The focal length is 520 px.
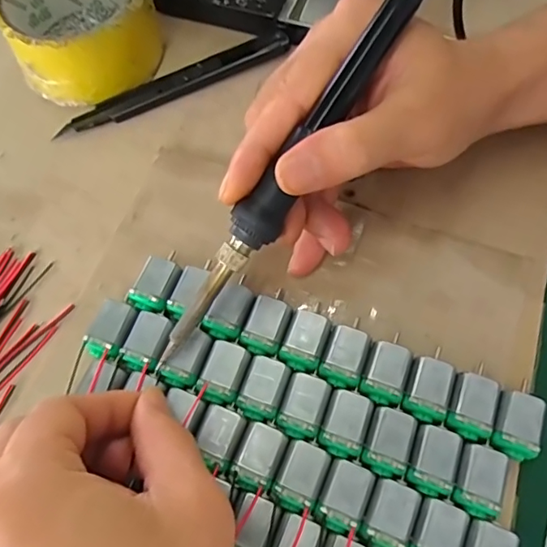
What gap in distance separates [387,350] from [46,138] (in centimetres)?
22.8

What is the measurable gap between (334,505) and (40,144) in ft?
0.82

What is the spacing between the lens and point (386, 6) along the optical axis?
0.657 ft

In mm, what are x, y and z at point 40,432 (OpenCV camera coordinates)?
(-70, 48, 158)

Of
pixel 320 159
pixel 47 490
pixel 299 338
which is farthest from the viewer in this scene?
pixel 299 338

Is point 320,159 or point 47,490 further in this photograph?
point 320,159

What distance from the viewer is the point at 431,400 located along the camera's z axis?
0.22 meters

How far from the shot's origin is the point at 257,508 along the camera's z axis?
21.2cm

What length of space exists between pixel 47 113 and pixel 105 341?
0.16 metres

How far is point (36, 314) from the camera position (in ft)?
0.86

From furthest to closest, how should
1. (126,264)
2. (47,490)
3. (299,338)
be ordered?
(126,264) → (299,338) → (47,490)

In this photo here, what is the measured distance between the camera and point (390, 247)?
0.27 metres

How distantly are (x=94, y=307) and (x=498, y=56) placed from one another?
22.4 centimetres

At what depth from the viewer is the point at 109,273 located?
270 millimetres

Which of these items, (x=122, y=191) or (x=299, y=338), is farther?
(x=122, y=191)

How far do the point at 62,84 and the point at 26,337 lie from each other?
14.7 centimetres

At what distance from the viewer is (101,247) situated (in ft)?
0.91

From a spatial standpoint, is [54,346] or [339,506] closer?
[339,506]

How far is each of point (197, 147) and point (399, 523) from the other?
0.708ft

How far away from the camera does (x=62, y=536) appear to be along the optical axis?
13.3 centimetres

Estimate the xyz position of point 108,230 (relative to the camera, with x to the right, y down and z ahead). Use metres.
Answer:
(-0.089, -0.023, 0.282)

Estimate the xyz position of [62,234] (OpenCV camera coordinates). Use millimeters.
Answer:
(-114, -21, 282)

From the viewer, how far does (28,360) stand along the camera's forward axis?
254 mm
